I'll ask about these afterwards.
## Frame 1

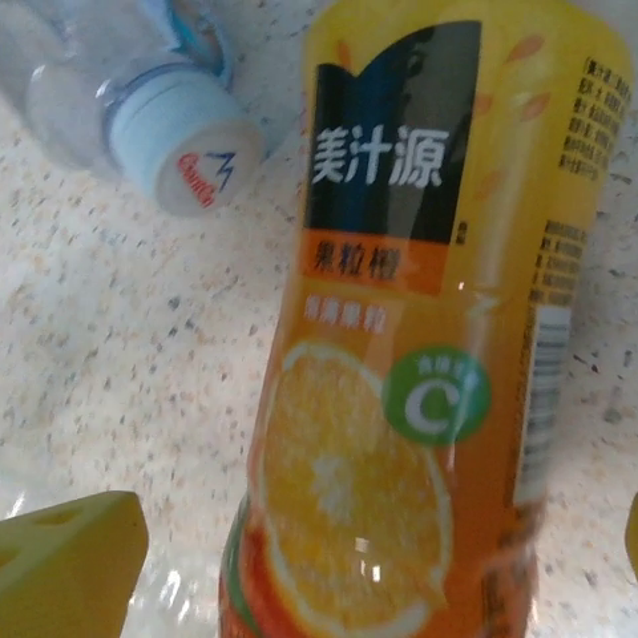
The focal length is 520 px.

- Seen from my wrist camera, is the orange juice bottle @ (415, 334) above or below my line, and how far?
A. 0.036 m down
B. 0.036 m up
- B
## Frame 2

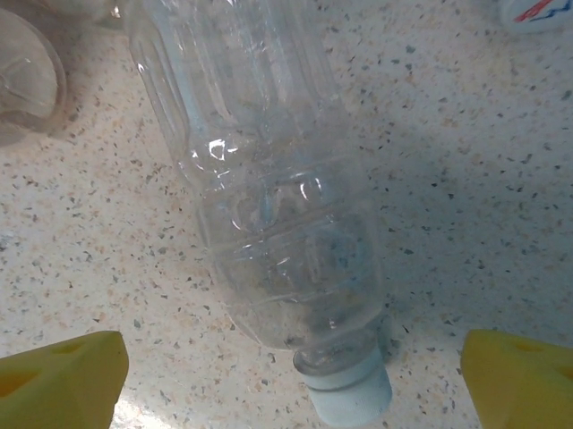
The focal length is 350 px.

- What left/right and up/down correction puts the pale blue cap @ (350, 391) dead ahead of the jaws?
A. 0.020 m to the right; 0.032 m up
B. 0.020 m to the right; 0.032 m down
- B
